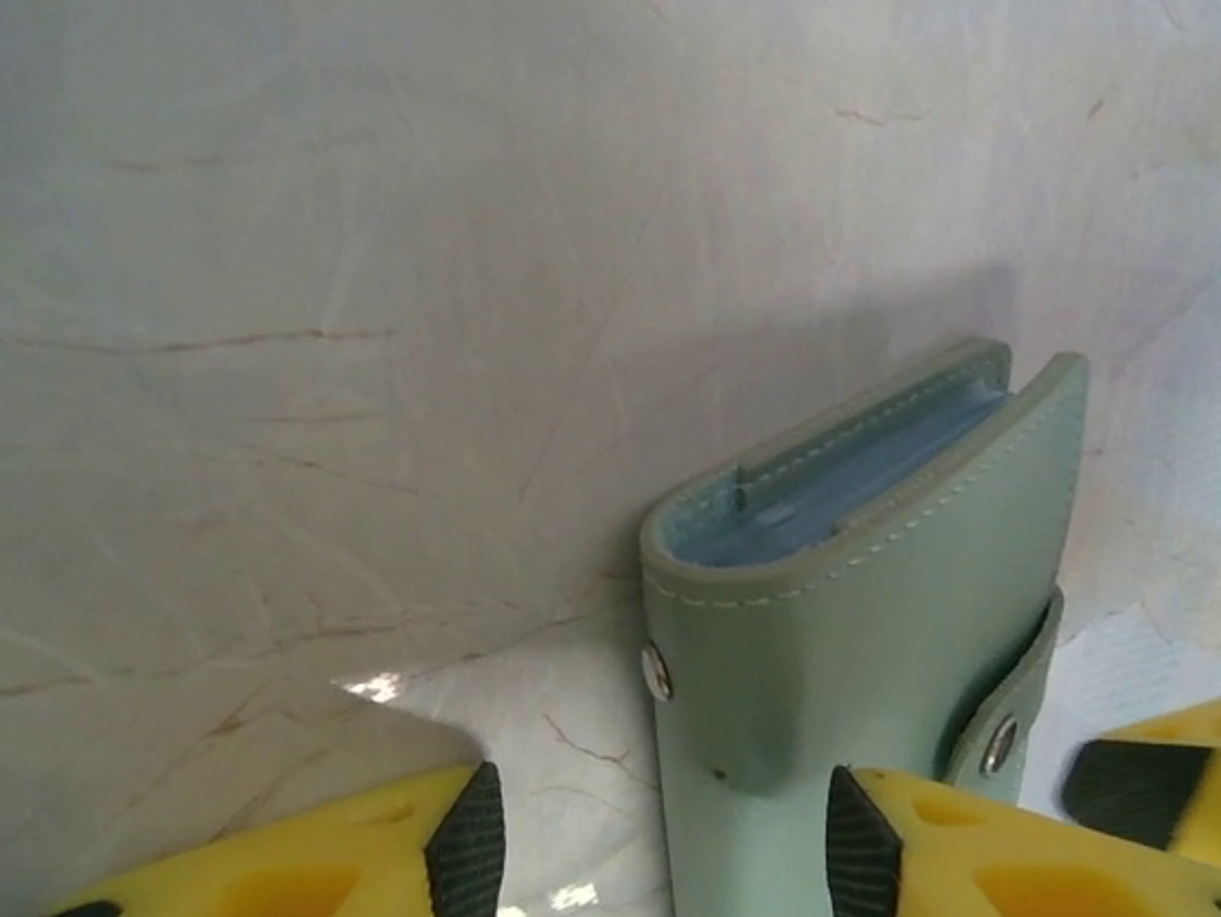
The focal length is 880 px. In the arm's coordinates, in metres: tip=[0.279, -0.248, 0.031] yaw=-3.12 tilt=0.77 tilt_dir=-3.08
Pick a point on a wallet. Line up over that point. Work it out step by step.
Wallet: pixel (855, 602)
Going straight down, the gripper lands at: (583, 750)
Error right in the picture ≈ 0.020 m
Error up in the picture ≈ 0.021 m
Picture right, in the arm's axes = (cos(yaw), sin(yaw)) = (cos(-3.12), sin(-3.12)) = (-1.000, -0.022)
Picture up, in the arm's axes = (-sin(yaw), cos(yaw)) = (0.022, -1.000)
Move = error right · picture right + error up · picture up = 0.020 · (-1.000, -0.022) + 0.021 · (0.022, -1.000) = (-0.020, -0.021) m
Goal = tip + move = (0.279, -0.248) + (-0.020, -0.021) = (0.259, -0.269) m
Distance to move = √((-0.020)² + (-0.021)²) = 0.029 m
Lined up before moving (within 0.02 m)? 0.029 ≥ 0.02, so no
